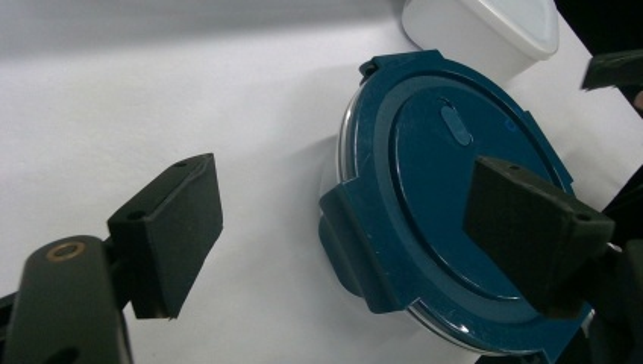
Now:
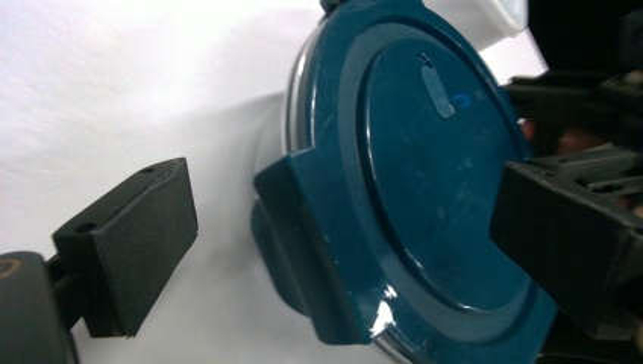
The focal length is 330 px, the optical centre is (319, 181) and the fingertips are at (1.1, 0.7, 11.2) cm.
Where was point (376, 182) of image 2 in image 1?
[405, 198]
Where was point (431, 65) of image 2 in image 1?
[450, 105]
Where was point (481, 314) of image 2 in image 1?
[505, 300]
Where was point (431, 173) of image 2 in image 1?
[451, 190]
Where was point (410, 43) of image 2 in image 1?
[431, 90]
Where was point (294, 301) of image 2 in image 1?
[353, 286]
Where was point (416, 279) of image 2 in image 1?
[441, 268]
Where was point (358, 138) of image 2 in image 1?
[390, 168]
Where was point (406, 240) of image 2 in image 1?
[430, 237]
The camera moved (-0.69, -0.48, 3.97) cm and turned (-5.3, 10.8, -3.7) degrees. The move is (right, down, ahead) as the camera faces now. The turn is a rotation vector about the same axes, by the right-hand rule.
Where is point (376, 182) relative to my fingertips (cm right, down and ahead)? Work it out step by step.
In image 1: (405, 198)
Lens distortion: small
Without the rotation = (405, 198) rotated by (5.3, -10.8, 3.7) degrees = (341, 171)
Disparity in x = 341 - 376 = -35 px
Pixels from centre = 341 - 319 = 22 px
Depth = (focal length * move right - pixels from centre * move ahead) / disparity = (330 * (-0.69) - 22 * 3.97) / (-35) = (-227.7 - 87.34) / (-35) = -315.04 / (-35) = 9.0 cm
Right of the camera = (x - centre x) * depth / focal length = (376 - 319) * 9.0 / 330 = 1.6 cm
Down from the camera = (y - centre y) * depth / focal length = (182 - 181) * 9.0 / 330 = 0.0 cm
From the fingertips = (right, down, depth) - fingertips = (1.6, 0.0, 9.0) - (1.1, 0.7, 11.2) = (0.5, -0.7, -2.2) cm
Would closing now pinch that exact spot? maybe
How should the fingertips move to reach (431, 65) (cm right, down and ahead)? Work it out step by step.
In image 1: (450, 105)
Lens distortion: small
Without the rotation = (450, 105) rotated by (5.3, -10.8, 3.7) degrees = (390, 84)
Disparity in x = 390 - 431 = -41 px
Pixels from centre = 390 - 319 = 71 px
Depth = (focal length * move right - pixels from centre * move ahead) / disparity = (330 * (-0.69) - 71 * 3.97) / (-41) = (-227.7 - 281.87) / (-41) = -509.57 / (-41) = 12.4 cm
Right of the camera = (x - centre x) * depth / focal length = (431 - 319) * 12.4 / 330 = 4.2 cm
Down from the camera = (y - centre y) * depth / focal length = (65 - 181) * 12.4 / 330 = -4.4 cm
From the fingertips = (right, down, depth) - fingertips = (4.2, -4.4, 12.4) - (1.1, 0.7, 11.2) = (3.1, -5.1, 1.2) cm
Would closing now pinch that exact spot? no
